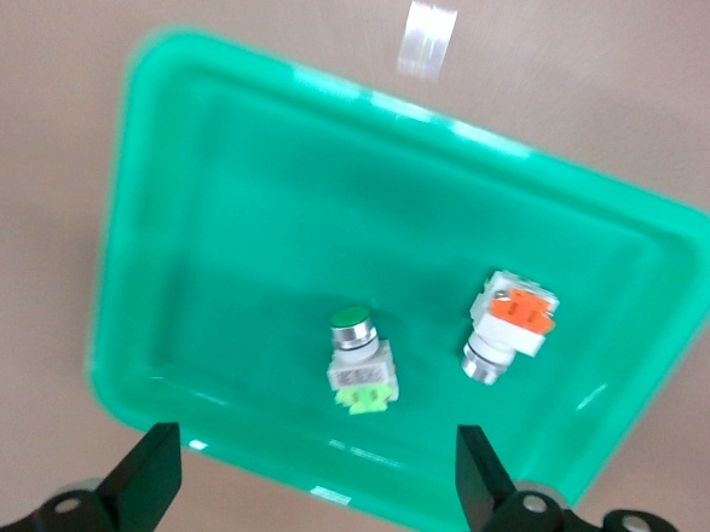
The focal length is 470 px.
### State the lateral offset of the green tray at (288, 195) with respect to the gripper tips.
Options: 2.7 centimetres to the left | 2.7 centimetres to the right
2.7 centimetres to the left

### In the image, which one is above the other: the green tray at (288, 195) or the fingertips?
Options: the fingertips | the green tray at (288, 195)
the green tray at (288, 195)

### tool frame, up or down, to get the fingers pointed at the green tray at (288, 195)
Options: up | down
up

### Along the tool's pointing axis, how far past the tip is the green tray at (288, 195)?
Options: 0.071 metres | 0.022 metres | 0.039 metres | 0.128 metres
0.128 metres

